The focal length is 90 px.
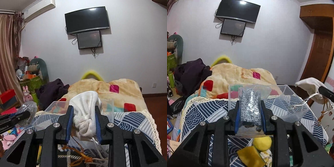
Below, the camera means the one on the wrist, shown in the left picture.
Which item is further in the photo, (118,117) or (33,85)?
(33,85)

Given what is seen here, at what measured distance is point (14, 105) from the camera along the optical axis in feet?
2.95

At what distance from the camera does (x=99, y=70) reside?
60.12 inches

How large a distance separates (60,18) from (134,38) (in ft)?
4.57

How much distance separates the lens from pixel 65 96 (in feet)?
2.48

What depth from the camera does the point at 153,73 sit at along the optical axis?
1.26 metres

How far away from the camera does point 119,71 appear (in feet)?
4.72

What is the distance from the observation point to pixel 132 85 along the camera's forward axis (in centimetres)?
72.2

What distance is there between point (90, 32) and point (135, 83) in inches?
40.62

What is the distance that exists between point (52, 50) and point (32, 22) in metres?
0.98

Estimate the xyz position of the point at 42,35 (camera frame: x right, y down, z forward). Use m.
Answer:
(-0.849, -1.025, 1.515)

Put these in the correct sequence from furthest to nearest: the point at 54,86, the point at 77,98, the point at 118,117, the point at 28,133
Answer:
the point at 54,86 → the point at 118,117 → the point at 77,98 → the point at 28,133

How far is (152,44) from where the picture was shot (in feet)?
3.55

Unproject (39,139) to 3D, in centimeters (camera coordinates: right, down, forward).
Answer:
(-3.9, 5.0, 6.1)

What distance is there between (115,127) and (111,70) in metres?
1.50

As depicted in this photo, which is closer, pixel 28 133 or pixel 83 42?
pixel 28 133

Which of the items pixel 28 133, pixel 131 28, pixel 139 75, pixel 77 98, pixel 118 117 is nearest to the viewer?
pixel 28 133

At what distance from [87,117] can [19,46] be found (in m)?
2.41

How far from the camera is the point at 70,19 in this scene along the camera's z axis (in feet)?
4.07

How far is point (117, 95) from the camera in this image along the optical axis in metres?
0.65

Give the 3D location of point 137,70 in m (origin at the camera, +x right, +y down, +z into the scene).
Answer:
(0.950, -0.246, 1.339)

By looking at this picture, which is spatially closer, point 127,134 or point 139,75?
point 127,134

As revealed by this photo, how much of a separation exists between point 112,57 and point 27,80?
1.57m
